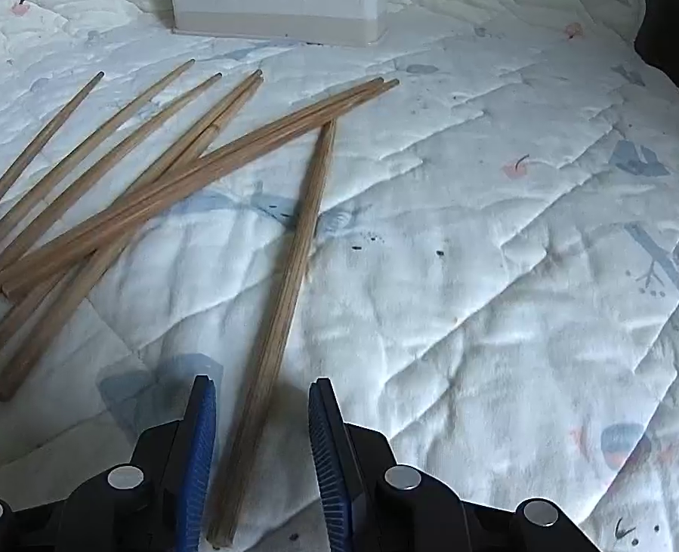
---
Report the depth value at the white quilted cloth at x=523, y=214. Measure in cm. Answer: 19.4cm
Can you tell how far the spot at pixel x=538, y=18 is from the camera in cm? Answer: 40.2cm
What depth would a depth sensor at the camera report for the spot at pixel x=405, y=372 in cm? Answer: 14.1cm
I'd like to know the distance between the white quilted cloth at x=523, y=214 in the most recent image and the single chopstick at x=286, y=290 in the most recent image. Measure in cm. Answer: 11.1cm
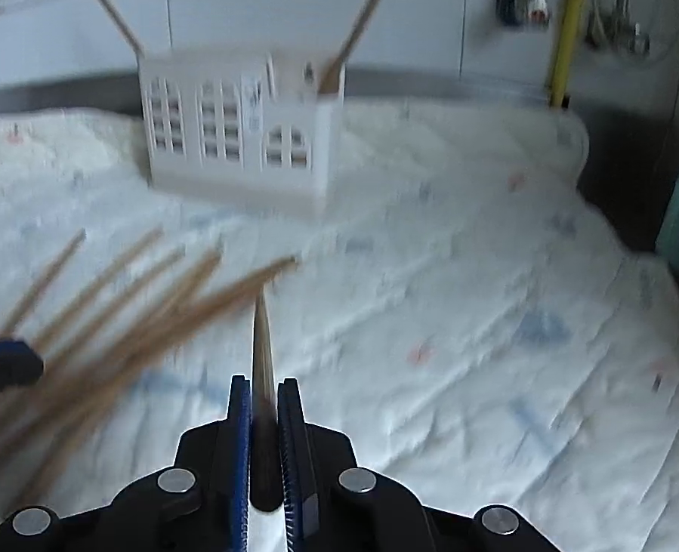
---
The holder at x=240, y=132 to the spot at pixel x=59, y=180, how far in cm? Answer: 24.8cm
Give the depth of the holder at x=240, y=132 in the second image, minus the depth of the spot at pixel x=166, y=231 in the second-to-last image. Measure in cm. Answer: 20.3cm
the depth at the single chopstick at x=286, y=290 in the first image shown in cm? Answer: 15.8cm
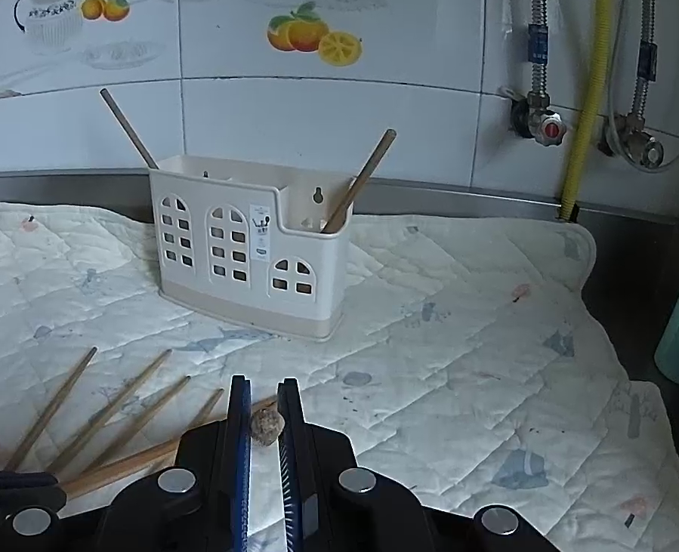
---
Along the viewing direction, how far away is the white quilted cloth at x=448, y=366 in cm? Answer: 40.8cm
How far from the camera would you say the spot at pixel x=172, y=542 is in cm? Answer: 6.5cm
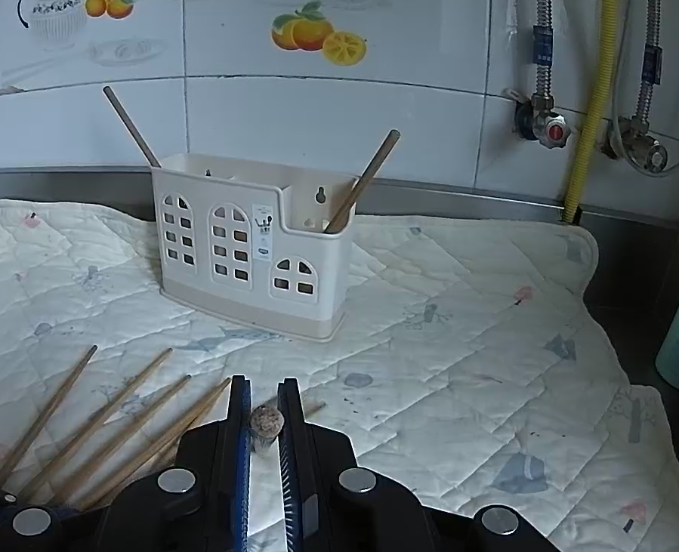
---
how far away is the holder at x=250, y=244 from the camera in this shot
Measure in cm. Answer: 40.1cm
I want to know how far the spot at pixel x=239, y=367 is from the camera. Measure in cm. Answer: 38.4cm
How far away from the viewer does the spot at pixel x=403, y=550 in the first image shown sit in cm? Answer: 6.8cm
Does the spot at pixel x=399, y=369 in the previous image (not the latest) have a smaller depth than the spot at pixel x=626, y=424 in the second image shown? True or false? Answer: false
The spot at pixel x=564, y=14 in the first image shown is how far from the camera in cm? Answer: 39.8cm
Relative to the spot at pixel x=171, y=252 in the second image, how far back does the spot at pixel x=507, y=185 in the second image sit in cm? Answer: 15.7cm
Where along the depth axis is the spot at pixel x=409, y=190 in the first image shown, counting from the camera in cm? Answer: 20.3cm
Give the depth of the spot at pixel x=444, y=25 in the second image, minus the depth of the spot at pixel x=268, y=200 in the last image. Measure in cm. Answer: 8.1cm
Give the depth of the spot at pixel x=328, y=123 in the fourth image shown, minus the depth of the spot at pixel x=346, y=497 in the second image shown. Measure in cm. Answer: 41.1cm
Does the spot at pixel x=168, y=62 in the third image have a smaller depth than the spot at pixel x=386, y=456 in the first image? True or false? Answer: false
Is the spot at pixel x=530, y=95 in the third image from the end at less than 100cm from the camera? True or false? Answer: true
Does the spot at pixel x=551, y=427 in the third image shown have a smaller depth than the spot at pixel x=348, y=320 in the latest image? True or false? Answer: true
